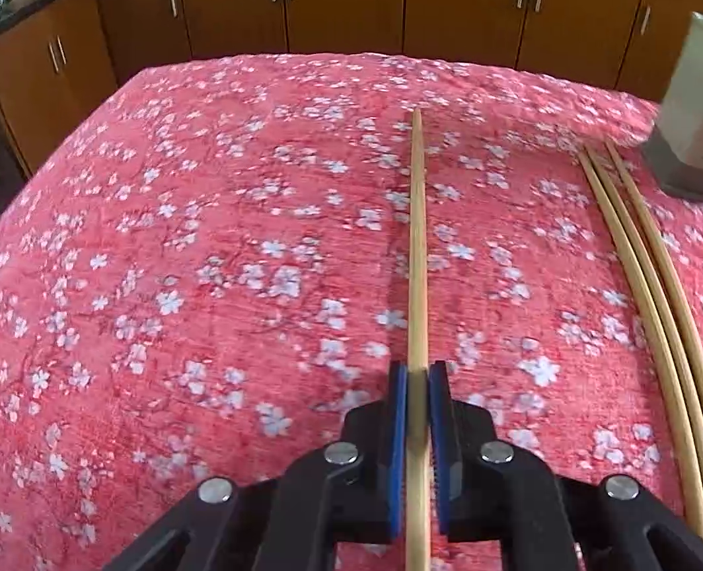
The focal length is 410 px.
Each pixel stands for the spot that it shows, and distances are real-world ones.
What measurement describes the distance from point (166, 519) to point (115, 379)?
3.72 inches

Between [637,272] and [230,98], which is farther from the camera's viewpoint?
[230,98]

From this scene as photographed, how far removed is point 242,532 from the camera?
0.218ft

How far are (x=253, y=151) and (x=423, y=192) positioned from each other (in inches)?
4.02

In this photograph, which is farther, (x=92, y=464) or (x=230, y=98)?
(x=230, y=98)

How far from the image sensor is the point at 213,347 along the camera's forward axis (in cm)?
14.4

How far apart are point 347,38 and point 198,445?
1.33 meters

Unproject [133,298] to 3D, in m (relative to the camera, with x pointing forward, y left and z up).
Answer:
(0.160, 0.096, -0.006)

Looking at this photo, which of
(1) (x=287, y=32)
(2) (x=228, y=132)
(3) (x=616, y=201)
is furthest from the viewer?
(1) (x=287, y=32)

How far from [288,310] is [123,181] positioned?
149 millimetres

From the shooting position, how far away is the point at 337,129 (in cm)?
22.6

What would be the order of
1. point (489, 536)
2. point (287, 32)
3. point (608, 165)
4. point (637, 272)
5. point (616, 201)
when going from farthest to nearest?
1. point (287, 32)
2. point (608, 165)
3. point (616, 201)
4. point (637, 272)
5. point (489, 536)

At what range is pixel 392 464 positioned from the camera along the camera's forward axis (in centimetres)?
7.7

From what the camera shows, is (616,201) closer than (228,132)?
Yes

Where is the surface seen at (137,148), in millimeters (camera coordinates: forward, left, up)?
(235, 147, 89)

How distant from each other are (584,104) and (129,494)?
35.0 centimetres

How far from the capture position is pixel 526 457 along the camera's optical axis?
7.2 centimetres

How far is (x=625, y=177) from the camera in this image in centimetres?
18.8

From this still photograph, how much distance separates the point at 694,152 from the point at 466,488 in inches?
8.82

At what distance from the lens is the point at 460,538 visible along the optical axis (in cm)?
6.7

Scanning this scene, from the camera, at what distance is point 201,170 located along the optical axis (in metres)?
0.21

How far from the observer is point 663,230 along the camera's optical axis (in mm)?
168

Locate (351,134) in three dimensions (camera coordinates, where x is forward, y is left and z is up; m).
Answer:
(0.222, 0.002, 0.086)
